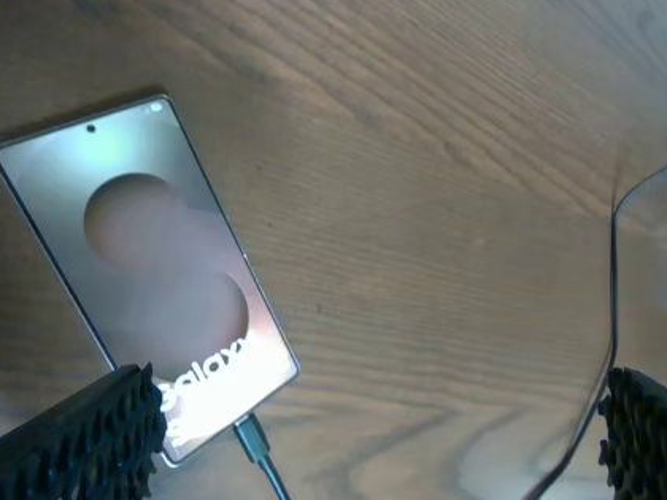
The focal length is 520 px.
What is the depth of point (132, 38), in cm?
24.8
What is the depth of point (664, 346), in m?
0.593
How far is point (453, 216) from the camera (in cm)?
38.2
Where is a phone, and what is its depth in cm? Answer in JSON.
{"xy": [102, 175], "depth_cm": 22.8}
